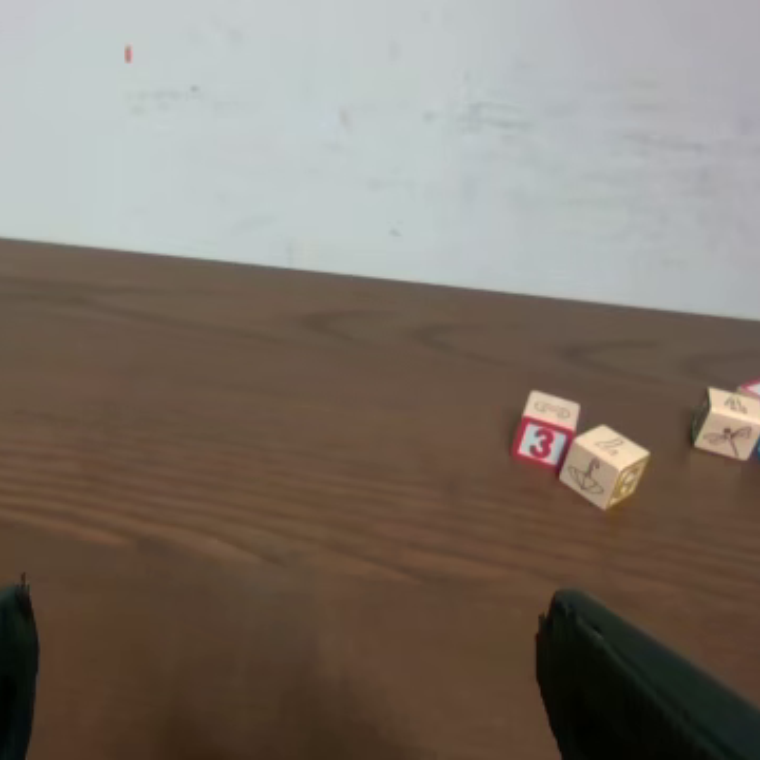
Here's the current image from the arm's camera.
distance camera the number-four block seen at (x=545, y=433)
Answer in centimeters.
Roughly 38.8 cm.
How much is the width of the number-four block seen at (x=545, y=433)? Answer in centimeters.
Roughly 2.7 cm.
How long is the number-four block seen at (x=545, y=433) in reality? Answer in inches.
Roughly 1.6 in.
